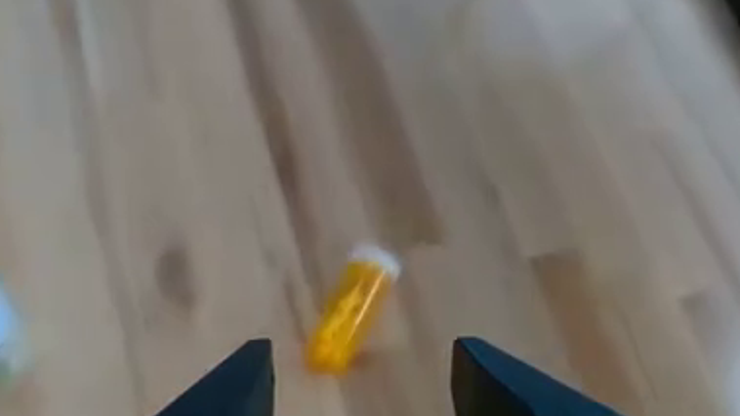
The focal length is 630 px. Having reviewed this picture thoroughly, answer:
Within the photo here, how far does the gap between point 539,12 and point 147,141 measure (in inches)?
11.76

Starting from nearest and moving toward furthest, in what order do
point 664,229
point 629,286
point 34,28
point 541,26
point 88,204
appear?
point 88,204 → point 34,28 → point 629,286 → point 664,229 → point 541,26

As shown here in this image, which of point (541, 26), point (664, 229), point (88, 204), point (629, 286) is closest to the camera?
point (88, 204)

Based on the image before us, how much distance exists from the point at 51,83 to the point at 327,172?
0.516 feet

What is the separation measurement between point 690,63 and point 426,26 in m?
0.212

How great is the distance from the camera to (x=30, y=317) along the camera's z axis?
273 mm

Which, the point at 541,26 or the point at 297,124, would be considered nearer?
the point at 297,124

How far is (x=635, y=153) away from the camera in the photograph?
44.1 centimetres

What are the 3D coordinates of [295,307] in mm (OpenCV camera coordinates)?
(-38, 51, 316)

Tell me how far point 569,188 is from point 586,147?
3.8 cm

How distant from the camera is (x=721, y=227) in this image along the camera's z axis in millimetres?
435

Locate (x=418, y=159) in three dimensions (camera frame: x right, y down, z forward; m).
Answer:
(0.028, -0.028, 0.383)

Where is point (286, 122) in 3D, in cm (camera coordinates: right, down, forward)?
(-4.9, -4.9, 36.7)

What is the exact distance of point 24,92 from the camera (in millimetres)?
324

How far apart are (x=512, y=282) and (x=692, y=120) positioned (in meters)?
0.211

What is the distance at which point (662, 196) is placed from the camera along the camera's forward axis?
432 mm

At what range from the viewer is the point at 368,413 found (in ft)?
0.994

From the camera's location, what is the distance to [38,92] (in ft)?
1.072

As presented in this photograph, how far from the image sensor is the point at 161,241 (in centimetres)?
31.0

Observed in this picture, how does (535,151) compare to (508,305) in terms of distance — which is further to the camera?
(535,151)

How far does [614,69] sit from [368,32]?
0.603ft

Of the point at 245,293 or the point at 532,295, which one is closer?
the point at 245,293

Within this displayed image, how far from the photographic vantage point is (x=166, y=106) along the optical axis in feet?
1.139
